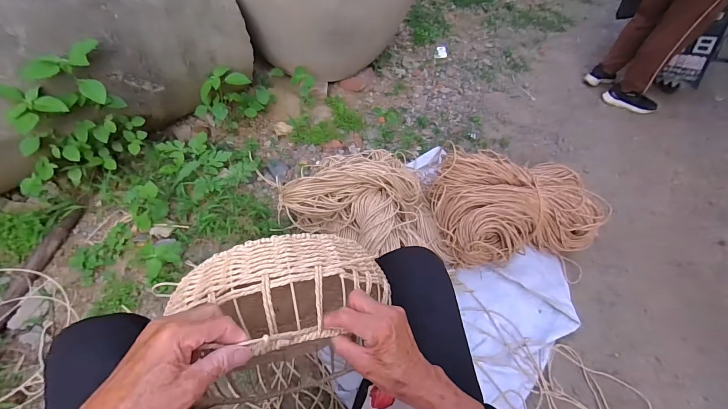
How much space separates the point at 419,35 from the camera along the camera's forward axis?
6.762 feet

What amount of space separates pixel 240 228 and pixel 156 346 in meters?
0.817

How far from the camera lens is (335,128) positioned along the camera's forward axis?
1.485 meters

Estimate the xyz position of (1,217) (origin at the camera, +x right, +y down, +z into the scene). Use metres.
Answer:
(-0.975, 0.035, 0.927)

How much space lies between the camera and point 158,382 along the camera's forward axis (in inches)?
10.01

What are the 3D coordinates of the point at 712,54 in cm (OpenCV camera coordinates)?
(185.0, -79.7, 182.8)

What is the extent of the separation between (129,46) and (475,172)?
1.086m

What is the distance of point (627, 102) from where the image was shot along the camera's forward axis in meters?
1.961

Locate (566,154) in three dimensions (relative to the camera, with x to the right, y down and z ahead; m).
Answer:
(0.938, -0.231, 1.600)

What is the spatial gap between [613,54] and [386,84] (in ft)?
4.549

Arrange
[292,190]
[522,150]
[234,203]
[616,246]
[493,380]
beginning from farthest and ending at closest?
[522,150]
[616,246]
[234,203]
[292,190]
[493,380]

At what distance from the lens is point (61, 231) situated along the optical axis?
3.202 feet

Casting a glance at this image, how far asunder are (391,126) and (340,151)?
9.93 inches

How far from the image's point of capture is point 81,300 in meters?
0.881

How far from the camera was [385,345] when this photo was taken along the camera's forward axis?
348mm

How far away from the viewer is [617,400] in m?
0.884

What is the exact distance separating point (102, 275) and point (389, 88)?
54.62 inches

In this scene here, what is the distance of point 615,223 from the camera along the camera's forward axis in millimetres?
1336

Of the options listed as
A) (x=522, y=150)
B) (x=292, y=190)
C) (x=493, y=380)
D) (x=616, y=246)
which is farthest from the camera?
(x=522, y=150)

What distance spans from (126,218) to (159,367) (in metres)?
0.959

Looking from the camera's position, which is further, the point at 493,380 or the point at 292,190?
the point at 292,190

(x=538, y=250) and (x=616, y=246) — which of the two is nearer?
(x=538, y=250)

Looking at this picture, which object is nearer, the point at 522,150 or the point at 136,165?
the point at 136,165
